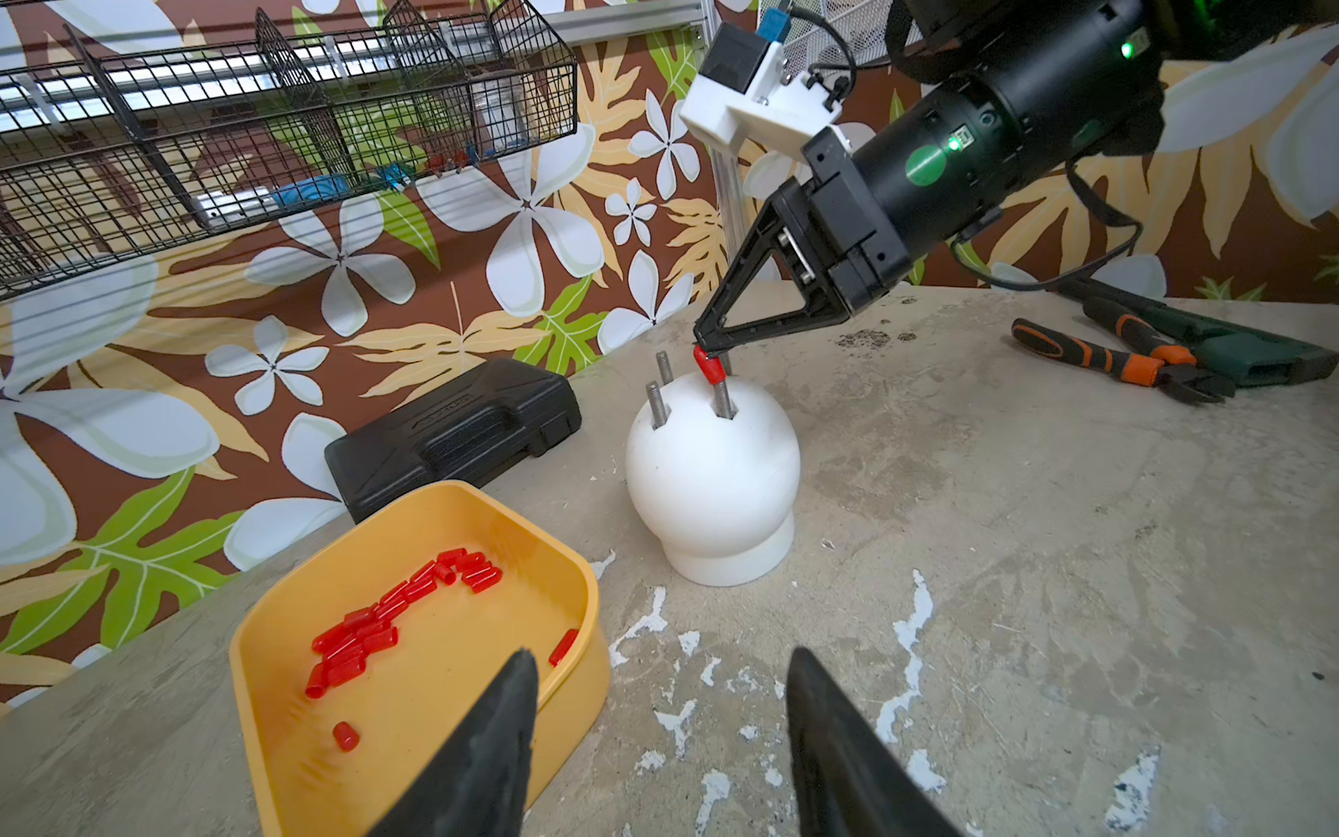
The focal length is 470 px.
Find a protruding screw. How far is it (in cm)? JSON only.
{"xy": [657, 416], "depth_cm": 28.1}
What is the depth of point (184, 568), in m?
0.479
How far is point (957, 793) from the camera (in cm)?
19.9
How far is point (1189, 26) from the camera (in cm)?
16.3
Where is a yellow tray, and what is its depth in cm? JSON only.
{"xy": [328, 792], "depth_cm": 24.4}
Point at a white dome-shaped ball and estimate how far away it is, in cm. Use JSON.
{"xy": [713, 472], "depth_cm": 26.9}
